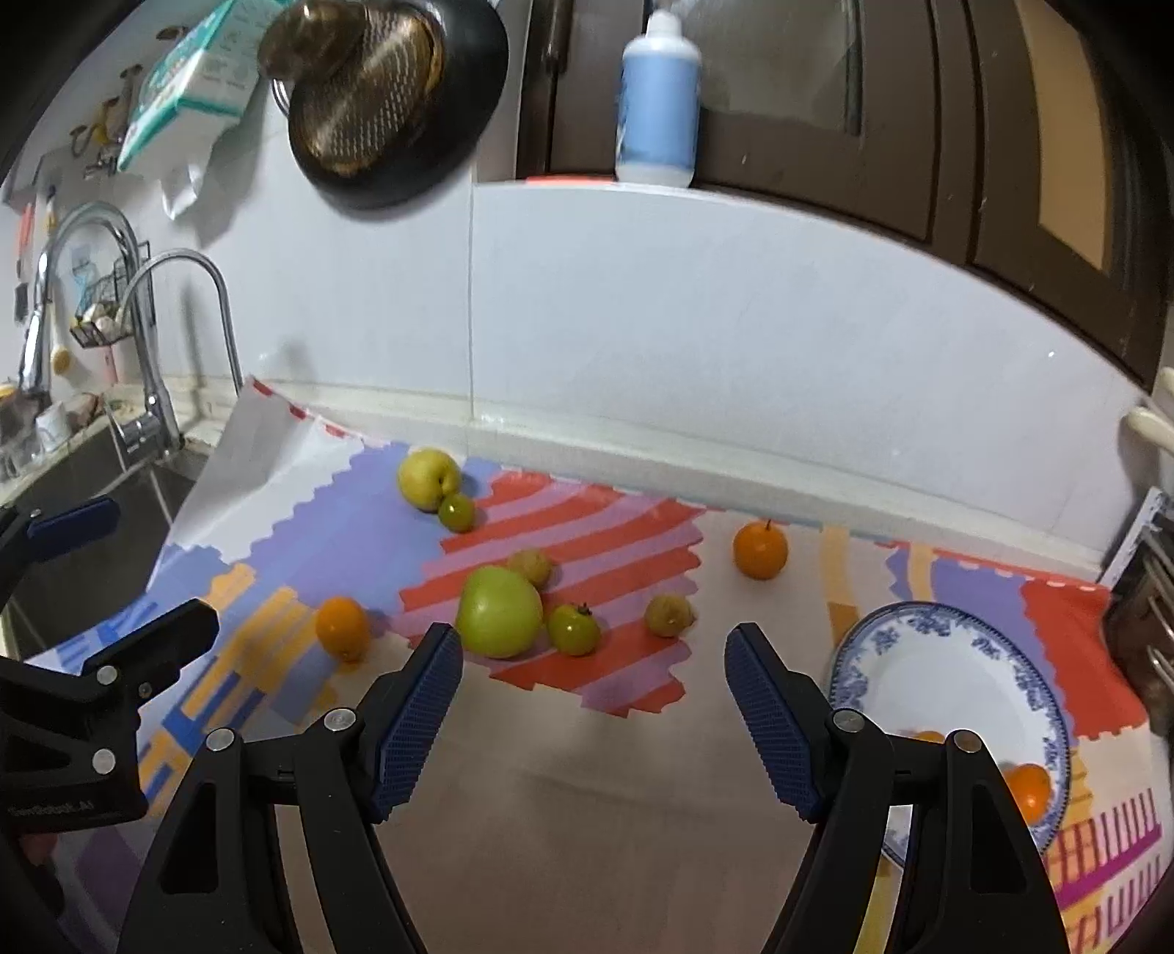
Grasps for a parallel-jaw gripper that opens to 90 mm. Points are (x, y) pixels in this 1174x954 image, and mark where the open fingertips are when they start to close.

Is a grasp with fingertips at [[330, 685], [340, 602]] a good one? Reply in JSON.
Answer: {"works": true}

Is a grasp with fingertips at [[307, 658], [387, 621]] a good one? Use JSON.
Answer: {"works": true}

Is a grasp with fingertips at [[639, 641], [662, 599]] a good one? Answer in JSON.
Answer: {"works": true}

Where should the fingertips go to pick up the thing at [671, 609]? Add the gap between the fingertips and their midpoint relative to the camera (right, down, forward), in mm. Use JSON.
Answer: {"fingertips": [[624, 602], [714, 638]], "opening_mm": 59, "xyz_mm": [45, 68, 261]}

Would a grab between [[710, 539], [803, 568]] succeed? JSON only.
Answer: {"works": true}

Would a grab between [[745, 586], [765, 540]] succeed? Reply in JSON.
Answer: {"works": true}

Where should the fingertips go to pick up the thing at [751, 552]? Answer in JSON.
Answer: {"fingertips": [[709, 552], [801, 573]]}

